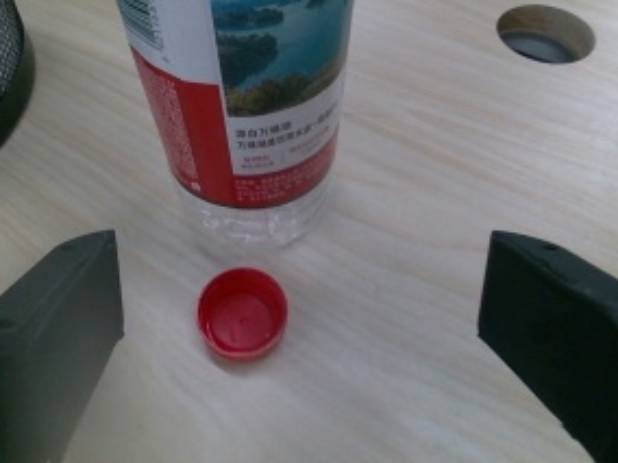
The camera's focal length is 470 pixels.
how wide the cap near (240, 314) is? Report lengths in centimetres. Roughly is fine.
3 centimetres

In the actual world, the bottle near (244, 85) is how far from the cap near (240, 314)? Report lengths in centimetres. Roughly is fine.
9 centimetres

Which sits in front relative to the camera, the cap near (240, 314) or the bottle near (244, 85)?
the bottle

